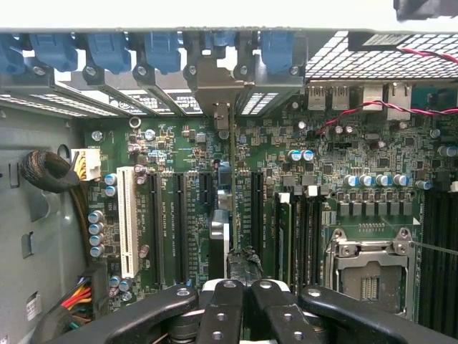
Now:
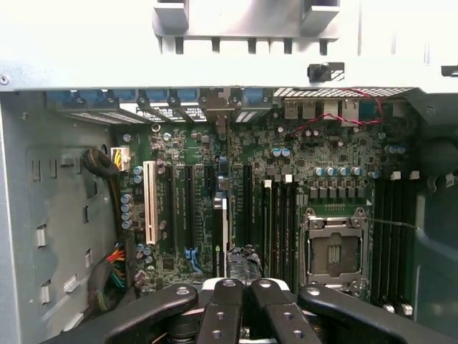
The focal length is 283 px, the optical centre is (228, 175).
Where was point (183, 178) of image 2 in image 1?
[171, 190]
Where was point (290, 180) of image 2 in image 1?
[314, 194]
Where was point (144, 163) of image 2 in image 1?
[119, 169]
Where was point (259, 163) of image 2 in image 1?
[272, 169]
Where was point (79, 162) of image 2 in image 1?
[14, 170]
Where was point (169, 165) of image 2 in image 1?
[153, 173]
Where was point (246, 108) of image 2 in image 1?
[263, 85]
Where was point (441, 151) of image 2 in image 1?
out of view
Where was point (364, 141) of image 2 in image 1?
[411, 140]
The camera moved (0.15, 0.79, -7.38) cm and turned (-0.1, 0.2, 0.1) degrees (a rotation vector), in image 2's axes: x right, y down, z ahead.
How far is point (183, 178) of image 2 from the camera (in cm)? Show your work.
Match in image 1: (171, 190)
Lens distortion: small
Without the rotation = (171, 190) rotated by (0.1, -0.2, -0.1) degrees = (170, 190)
Disparity in x = 170 - 183 = -13 px
Pixels from centre = 170 - 228 = -58 px
Depth = (focal length · move right - pixels from centre · move ahead) / disparity = (283 · 0.15 - (-58) · (-7.38)) / (-13) = (42.45 - 428.04) / (-13) = -385.59 / (-13) = 29.7 cm
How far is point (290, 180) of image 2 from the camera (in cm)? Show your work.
Match in image 1: (314, 194)
Lens distortion: small
Without the rotation = (314, 194) rotated by (0.1, -0.2, -0.1) degrees = (313, 193)
Disparity in x = 313 - 290 = 23 px
Pixels from centre = 313 - 228 = 85 px
Depth = (focal length · move right - pixels from centre · move ahead) / disparity = (283 · 0.15 - 85 · (-7.38)) / 23 = (42.45 - (-627.3)) / 23 = 669.75 / 23 = 29.1 cm
